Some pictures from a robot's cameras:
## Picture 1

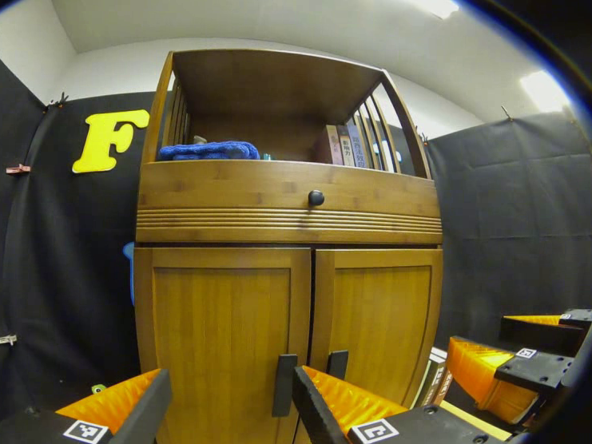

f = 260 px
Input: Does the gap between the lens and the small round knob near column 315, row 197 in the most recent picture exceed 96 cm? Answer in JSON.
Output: {"estimate": false}
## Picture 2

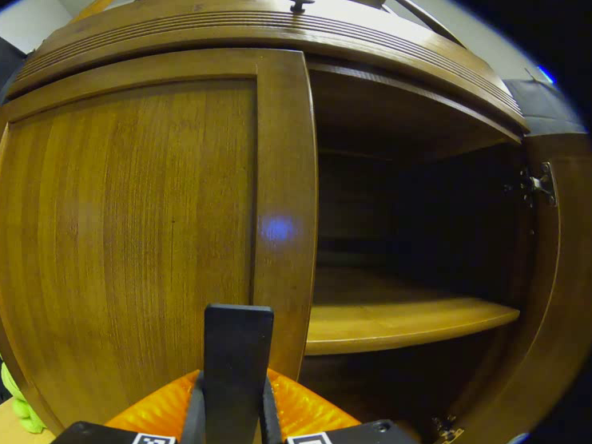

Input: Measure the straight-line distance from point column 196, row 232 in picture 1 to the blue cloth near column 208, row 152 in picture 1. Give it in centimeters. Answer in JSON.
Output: {"estimate_cm": 19.7}
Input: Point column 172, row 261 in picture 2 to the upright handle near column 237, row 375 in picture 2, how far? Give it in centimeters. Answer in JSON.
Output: {"estimate_cm": 8.1}
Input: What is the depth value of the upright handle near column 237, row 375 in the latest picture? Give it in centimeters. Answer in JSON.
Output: {"estimate_cm": 9.9}
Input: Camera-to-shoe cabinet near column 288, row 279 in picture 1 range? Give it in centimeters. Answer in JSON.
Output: {"estimate_cm": 39.3}
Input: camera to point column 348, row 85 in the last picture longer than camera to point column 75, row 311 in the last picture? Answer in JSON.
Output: {"estimate": true}
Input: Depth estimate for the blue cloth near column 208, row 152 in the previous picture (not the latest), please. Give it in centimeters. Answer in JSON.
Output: {"estimate_cm": 45.7}
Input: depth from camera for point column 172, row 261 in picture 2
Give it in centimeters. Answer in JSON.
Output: {"estimate_cm": 13.1}
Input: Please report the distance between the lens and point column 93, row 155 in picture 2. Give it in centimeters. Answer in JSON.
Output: {"estimate_cm": 12.0}
